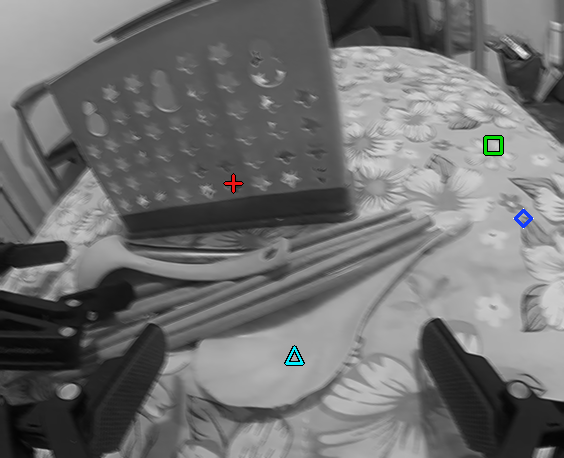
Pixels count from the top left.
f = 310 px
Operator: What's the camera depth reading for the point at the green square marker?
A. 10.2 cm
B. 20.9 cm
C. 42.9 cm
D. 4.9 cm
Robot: B. 20.9 cm
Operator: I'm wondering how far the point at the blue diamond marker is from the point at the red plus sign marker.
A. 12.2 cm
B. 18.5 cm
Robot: B. 18.5 cm
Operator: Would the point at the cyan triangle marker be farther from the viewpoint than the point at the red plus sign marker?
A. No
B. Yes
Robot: A. No
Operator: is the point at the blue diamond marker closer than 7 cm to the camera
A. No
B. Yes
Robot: A. No
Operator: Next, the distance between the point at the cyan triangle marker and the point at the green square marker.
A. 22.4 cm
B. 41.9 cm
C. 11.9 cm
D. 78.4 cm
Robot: A. 22.4 cm
